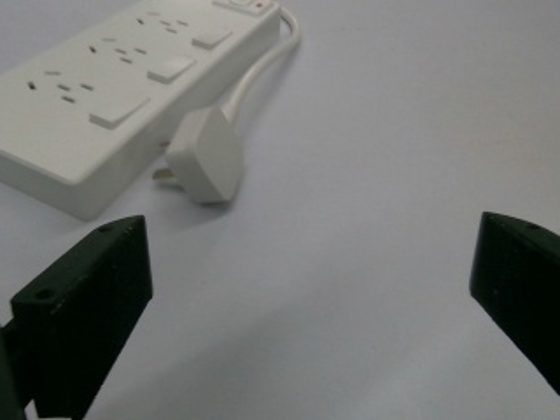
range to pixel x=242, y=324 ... 6 inches
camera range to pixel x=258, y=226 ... 7 inches
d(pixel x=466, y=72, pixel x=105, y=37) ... 10 inches
